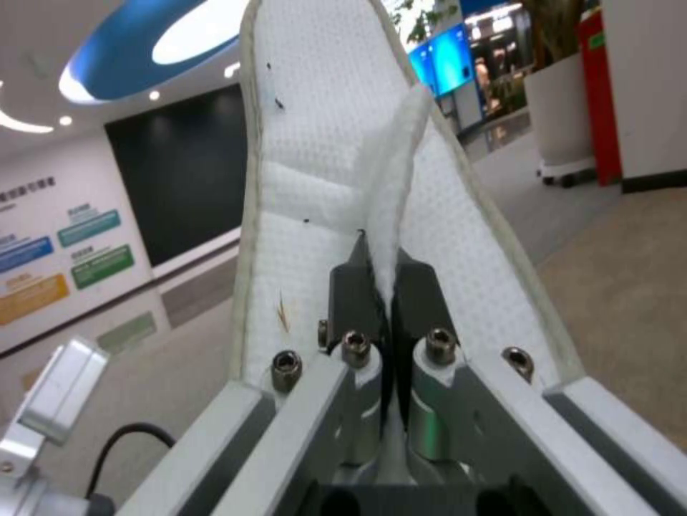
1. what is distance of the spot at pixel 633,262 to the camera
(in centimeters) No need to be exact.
90 centimeters.
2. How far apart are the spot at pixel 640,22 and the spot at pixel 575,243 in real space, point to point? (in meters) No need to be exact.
0.65 meters.
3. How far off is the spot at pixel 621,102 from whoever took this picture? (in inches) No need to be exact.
51 inches.
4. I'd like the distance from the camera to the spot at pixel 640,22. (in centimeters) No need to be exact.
119 centimeters.
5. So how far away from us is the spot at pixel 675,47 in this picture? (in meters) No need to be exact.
1.13 meters.
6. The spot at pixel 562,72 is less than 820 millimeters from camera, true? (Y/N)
N.
